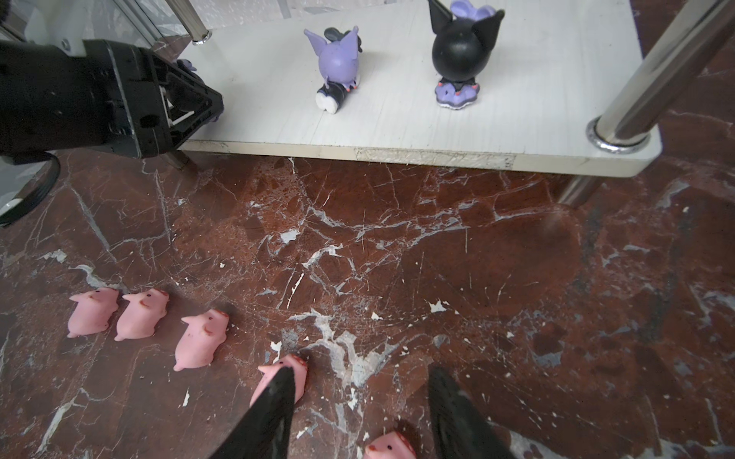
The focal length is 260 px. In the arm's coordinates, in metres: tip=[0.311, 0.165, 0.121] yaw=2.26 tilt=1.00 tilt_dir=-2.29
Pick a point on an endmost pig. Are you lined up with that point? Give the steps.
Endmost pig: at (95, 308)
Spot straight below the gripper: (397, 385)
Error right in the image ≈ -0.299 m
Error up in the image ≈ 0.061 m
Image right, in the arm's axes = (cos(yaw), sin(yaw)) = (cos(2.26), sin(2.26)) = (-0.636, 0.772)
Image up, in the arm's axes = (-sin(yaw), cos(yaw)) = (-0.772, -0.636)
Move = error right × image right + error up × image up = -0.299 × (-0.636, 0.772) + 0.061 × (-0.772, -0.636) = (0.143, -0.270) m
Goal = tip + move = (0.311, 0.165) + (0.143, -0.270) = (0.454, -0.105) m
Length of the move = √(0.143² + (-0.270)²) = 0.306 m
Lined up (within 0.02 m)? 0.306 ≥ 0.02, so no
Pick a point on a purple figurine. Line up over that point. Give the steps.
Purple figurine: at (338, 54)
Spot straight below the gripper: (397, 385)
Error right in the image ≈ -0.021 m
Error up in the image ≈ 0.217 m
Image right, in the arm's axes = (cos(yaw), sin(yaw)) = (cos(2.26), sin(2.26)) = (-0.636, 0.772)
Image up, in the arm's axes = (-sin(yaw), cos(yaw)) = (-0.772, -0.636)
Move = error right × image right + error up × image up = -0.021 × (-0.636, 0.772) + 0.217 × (-0.772, -0.636) = (-0.154, -0.154) m
Goal = tip + move = (0.311, 0.165) + (-0.154, -0.154) = (0.157, 0.011) m
Length of the move = √((-0.154)² + (-0.154)²) = 0.218 m
Already lined up (within 0.02 m)? 0.218 ≥ 0.02, so no
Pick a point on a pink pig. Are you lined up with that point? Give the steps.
Pink pig: at (203, 337)
Spot straight below the gripper: (397, 385)
Error right in the image ≈ -0.157 m
Error up in the image ≈ 0.031 m
Image right, in the arm's axes = (cos(yaw), sin(yaw)) = (cos(2.26), sin(2.26)) = (-0.636, 0.772)
Image up, in the arm's axes = (-sin(yaw), cos(yaw)) = (-0.772, -0.636)
Move = error right × image right + error up × image up = -0.157 × (-0.636, 0.772) + 0.031 × (-0.772, -0.636) = (0.076, -0.141) m
Goal = tip + move = (0.311, 0.165) + (0.076, -0.141) = (0.387, 0.024) m
Length of the move = √(0.076² + (-0.141)²) = 0.160 m
Lined up (within 0.02 m)? 0.160 ≥ 0.02, so no
